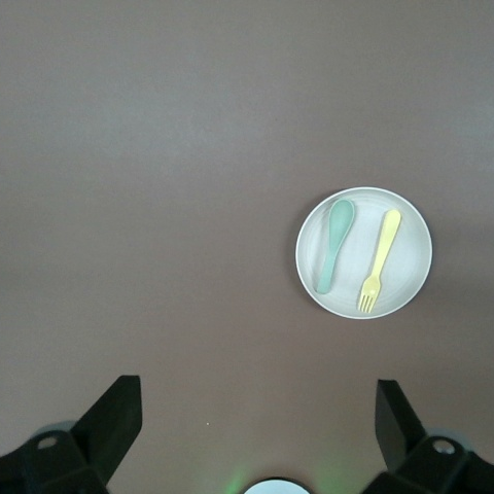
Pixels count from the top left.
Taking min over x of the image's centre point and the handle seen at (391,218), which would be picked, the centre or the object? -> the centre
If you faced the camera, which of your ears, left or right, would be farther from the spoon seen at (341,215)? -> right
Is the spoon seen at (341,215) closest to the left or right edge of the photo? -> right
